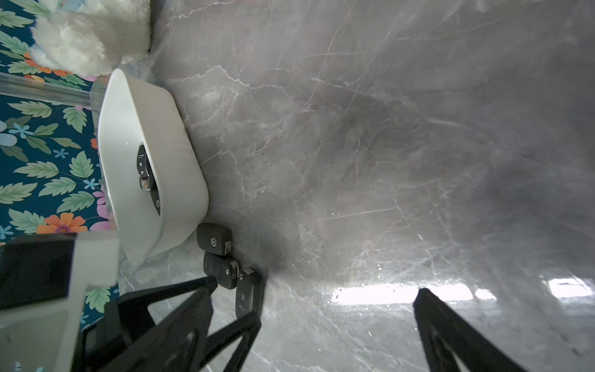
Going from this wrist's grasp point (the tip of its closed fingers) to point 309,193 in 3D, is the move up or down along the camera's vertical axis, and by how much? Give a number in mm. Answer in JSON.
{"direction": "up", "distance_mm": 40}

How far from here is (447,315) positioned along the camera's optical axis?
0.074 meters

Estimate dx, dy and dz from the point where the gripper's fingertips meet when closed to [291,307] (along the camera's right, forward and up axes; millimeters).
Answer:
(-14, 125, -74)

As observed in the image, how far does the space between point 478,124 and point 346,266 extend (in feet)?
0.446

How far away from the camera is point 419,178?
149mm

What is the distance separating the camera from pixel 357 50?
0.170m

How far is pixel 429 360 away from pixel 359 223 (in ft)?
0.319

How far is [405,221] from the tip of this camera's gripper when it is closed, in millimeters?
99

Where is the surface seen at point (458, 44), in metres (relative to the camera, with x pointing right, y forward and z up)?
(0.099, 0.134, 0.083)

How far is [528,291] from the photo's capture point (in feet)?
0.398

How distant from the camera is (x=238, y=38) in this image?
0.245 meters

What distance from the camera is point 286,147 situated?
21.4 cm

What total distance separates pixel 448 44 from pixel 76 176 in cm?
87.8

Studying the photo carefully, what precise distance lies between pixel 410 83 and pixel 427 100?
0.055 feet

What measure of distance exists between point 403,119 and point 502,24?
0.069 meters

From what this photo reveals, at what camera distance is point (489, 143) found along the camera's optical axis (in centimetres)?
12.8

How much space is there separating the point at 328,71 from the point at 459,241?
6.21 inches

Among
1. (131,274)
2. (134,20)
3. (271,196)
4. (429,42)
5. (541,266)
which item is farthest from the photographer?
(131,274)

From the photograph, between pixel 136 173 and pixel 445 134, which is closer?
pixel 445 134

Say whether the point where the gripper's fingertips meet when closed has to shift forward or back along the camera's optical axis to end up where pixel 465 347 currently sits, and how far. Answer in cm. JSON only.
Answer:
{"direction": "back", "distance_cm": 3.1}

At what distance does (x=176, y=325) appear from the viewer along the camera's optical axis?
8.0cm

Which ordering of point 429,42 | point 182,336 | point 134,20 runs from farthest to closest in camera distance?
point 134,20 → point 429,42 → point 182,336

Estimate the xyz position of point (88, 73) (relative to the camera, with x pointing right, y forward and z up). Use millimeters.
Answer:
(-281, 270, 131)

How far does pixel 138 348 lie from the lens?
65 mm

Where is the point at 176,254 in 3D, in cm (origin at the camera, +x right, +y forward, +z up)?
(-22.2, 36.1, -11.7)

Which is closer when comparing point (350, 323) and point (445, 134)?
point (445, 134)

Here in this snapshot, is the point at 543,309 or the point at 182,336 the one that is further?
the point at 543,309
